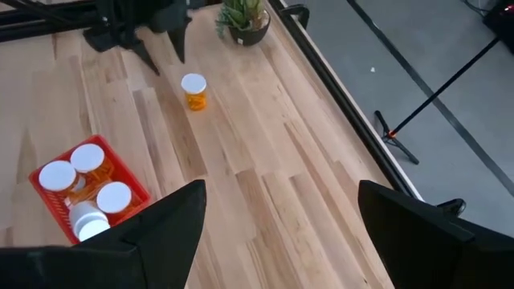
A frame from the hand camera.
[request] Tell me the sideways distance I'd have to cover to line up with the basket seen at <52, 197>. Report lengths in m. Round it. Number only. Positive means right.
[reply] -0.31
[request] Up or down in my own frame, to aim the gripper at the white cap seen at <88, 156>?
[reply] down
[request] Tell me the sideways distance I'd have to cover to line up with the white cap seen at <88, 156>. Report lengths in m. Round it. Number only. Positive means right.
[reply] -0.25
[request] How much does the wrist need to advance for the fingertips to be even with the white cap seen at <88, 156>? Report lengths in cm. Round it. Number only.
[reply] 24
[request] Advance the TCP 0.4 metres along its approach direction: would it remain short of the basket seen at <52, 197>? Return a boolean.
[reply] false
